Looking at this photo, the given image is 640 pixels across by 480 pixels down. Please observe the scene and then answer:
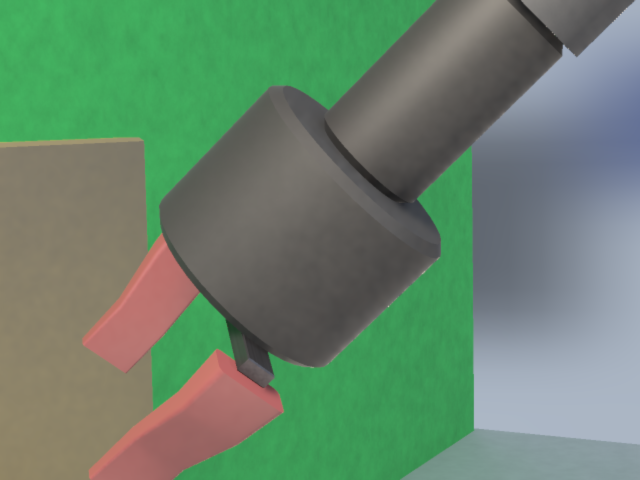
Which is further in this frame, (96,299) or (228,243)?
(96,299)

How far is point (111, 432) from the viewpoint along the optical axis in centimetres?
134.4

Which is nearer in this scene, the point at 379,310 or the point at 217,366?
the point at 217,366

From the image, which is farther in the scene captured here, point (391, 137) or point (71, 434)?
point (71, 434)

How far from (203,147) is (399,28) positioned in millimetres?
1389

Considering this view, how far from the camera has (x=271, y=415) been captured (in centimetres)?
41.9

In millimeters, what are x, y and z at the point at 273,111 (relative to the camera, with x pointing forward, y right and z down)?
(424, -15, -42)

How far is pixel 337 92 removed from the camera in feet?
13.583

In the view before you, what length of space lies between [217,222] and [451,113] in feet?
0.276

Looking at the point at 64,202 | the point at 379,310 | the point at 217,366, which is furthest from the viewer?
the point at 64,202

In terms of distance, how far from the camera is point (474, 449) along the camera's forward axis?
508.0 centimetres

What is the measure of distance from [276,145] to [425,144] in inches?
1.94

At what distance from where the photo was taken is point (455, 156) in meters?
0.436

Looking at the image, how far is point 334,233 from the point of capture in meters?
0.413

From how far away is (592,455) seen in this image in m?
4.956

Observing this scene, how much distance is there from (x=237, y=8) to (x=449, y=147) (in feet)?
10.512

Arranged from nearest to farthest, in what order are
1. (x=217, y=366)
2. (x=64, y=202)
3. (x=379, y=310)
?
(x=217, y=366), (x=379, y=310), (x=64, y=202)

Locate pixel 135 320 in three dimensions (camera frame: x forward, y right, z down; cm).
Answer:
(50.6, -7.2, 3.1)

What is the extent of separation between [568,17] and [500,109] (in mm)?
38

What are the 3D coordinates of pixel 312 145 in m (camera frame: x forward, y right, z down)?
(0.413, -0.002, -0.030)

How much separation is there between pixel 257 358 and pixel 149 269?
0.098 m

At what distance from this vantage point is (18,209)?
3.958 ft

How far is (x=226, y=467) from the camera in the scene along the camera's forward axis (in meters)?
3.571
